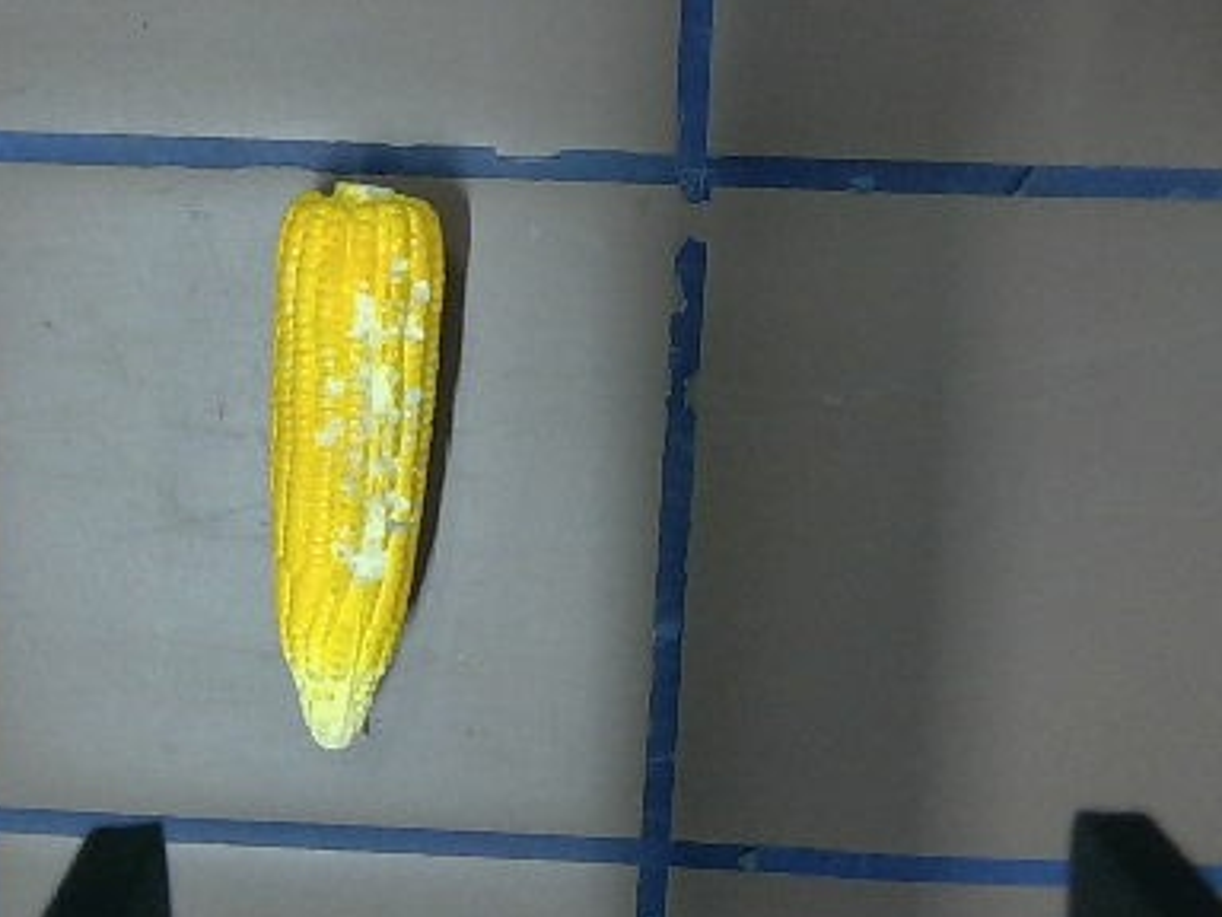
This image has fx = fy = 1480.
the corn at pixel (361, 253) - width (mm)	46
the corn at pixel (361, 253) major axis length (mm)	182
